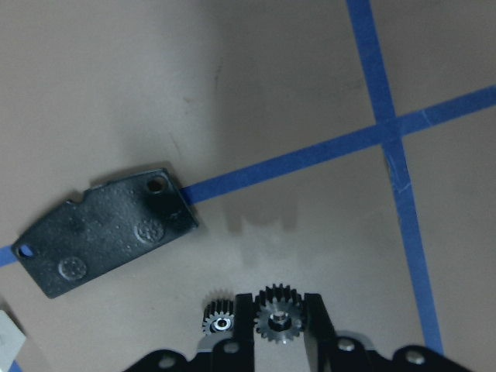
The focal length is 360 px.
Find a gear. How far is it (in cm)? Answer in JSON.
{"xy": [280, 319], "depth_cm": 15.2}
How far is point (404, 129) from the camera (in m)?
0.176
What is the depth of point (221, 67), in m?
0.163
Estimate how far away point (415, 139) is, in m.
0.177
